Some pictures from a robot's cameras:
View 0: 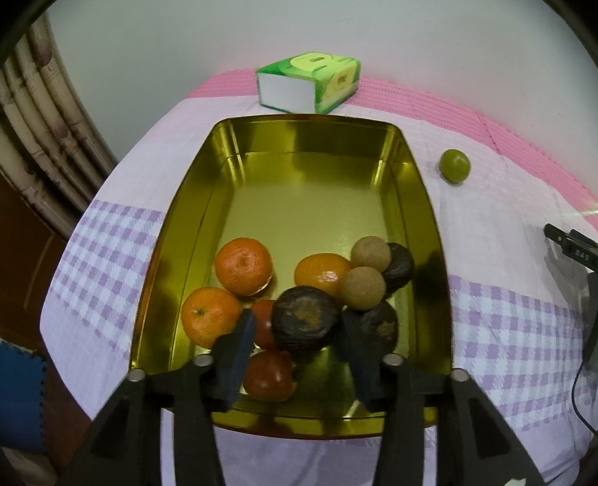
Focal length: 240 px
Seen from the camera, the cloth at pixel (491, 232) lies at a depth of 0.184 m.
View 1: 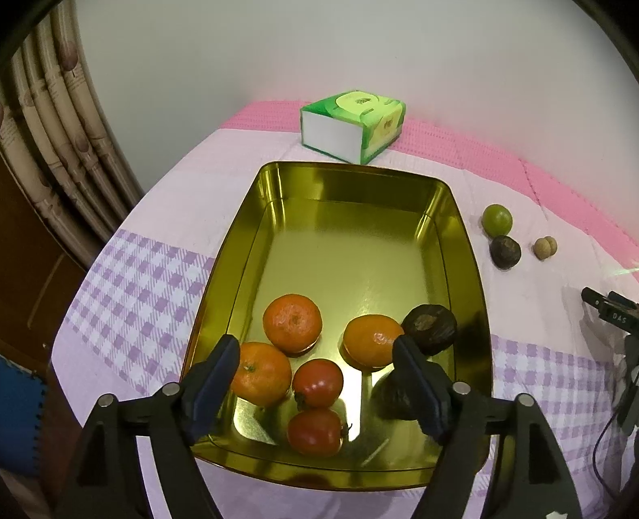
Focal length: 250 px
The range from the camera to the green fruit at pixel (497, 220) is 0.213 m.
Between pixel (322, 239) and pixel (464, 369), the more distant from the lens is pixel (322, 239).
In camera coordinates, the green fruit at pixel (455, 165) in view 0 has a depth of 0.199 m.
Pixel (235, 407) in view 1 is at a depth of 0.141 m.
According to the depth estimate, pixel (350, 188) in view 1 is 0.233 m from the camera.
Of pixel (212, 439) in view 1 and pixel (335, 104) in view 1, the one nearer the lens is pixel (212, 439) in view 1.
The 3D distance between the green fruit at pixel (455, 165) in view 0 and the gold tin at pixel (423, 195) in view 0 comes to 0.105 m.
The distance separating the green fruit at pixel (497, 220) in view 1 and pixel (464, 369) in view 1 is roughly 0.164 m.
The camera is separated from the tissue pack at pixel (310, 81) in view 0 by 0.230 m.
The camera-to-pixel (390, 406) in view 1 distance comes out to 0.142 m.
